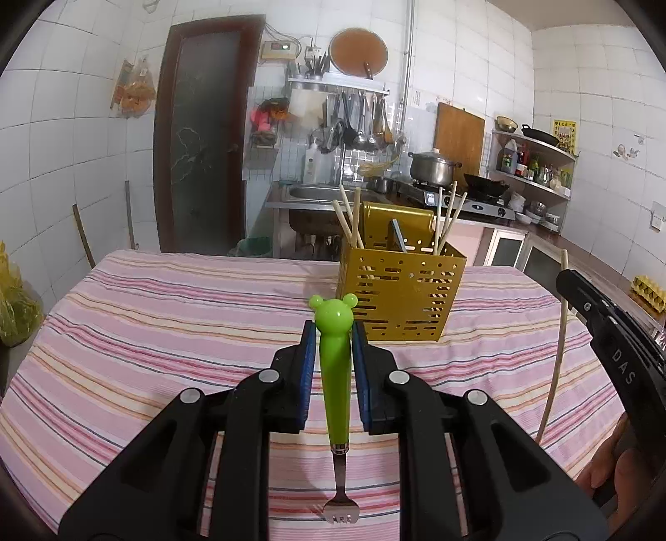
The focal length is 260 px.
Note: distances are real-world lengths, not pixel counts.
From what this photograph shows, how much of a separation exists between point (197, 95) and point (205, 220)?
2.722ft

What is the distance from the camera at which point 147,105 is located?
1.065 meters

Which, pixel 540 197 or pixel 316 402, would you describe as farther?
pixel 540 197

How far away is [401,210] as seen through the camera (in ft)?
1.114

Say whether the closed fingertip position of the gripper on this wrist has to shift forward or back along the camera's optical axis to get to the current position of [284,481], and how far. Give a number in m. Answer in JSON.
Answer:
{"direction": "forward", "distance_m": 0.021}

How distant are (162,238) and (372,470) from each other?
1846mm

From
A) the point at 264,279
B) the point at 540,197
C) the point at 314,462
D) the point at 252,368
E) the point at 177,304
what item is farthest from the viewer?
the point at 540,197

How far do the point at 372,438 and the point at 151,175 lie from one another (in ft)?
5.924

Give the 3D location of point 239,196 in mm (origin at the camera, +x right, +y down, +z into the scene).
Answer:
(-578, -426, 1491)

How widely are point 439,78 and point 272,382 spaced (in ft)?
6.427

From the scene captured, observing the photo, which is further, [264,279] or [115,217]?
[115,217]

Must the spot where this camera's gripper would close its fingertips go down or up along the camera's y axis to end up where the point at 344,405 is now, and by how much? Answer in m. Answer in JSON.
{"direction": "down", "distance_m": 0.039}

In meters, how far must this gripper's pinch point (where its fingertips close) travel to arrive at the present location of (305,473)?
0.144

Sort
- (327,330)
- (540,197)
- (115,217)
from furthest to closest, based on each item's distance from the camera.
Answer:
1. (540,197)
2. (115,217)
3. (327,330)

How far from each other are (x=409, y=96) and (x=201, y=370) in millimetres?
1758

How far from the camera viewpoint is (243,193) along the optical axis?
4.880 ft

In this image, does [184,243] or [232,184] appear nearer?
[232,184]

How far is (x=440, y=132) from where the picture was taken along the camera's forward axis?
4.825 feet

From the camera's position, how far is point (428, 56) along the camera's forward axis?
122.6 centimetres

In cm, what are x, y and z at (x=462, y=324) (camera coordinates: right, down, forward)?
(20.7, 9.6, 36.8)

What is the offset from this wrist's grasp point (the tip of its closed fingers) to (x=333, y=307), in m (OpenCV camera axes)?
(0.001, -0.015, -0.013)

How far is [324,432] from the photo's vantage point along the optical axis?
204 mm

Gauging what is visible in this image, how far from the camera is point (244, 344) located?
29.1cm

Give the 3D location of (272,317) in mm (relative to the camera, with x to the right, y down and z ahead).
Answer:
(-84, 72, 345)

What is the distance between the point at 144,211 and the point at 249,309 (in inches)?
63.82

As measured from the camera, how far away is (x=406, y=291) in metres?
0.302

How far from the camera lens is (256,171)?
143.3 cm
